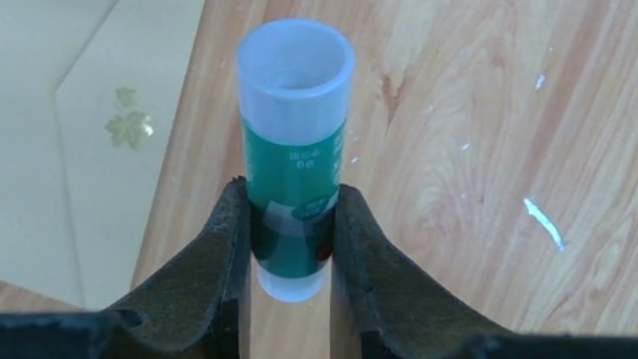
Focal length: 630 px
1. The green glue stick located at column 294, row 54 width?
I'd estimate 17mm.
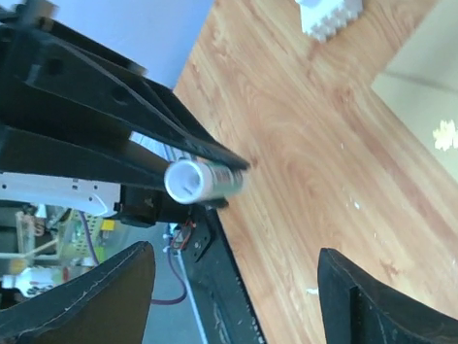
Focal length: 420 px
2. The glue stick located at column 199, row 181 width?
I'd estimate 18mm.
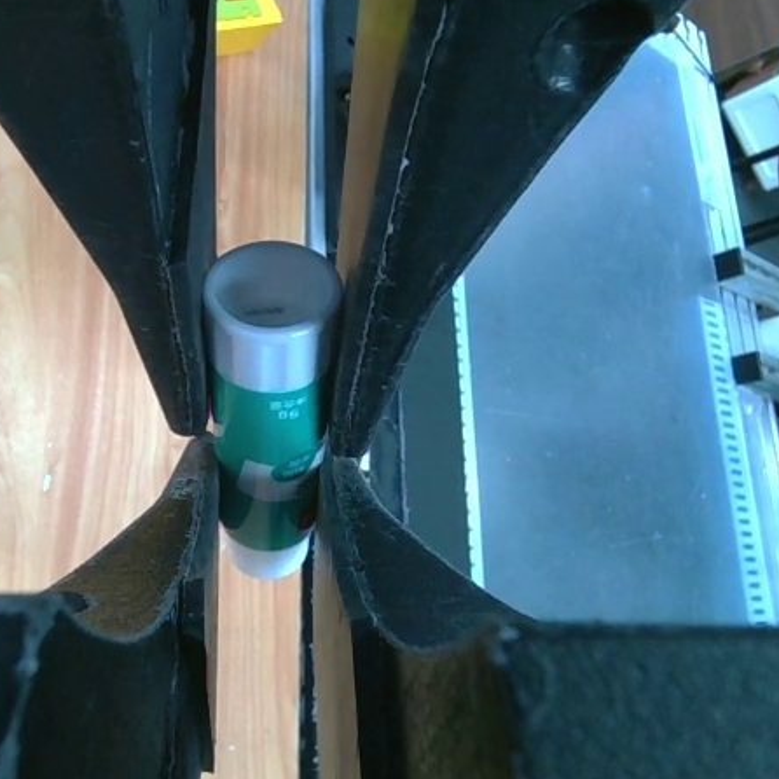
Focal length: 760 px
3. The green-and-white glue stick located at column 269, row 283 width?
I'd estimate 17mm.
